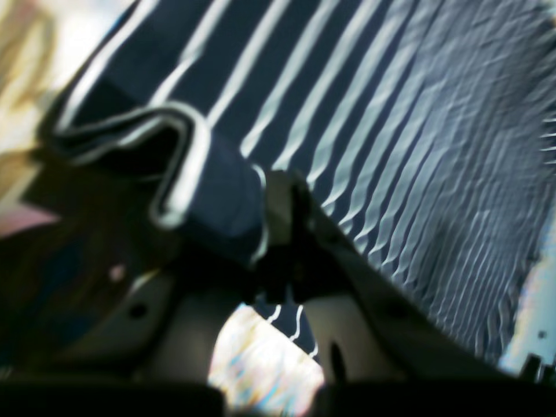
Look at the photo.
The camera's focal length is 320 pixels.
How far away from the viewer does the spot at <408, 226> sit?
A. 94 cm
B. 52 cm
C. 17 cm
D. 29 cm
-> D.
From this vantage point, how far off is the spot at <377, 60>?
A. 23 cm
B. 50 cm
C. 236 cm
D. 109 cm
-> A.
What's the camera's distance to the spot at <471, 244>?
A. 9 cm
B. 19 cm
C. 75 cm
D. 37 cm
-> D.
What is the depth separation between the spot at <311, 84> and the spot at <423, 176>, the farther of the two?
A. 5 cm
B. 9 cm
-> B.
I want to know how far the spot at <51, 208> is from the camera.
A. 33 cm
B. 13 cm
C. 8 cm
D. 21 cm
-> B.
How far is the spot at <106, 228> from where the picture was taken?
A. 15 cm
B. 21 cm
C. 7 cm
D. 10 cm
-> A.
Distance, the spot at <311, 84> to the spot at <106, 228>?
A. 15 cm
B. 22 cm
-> A.
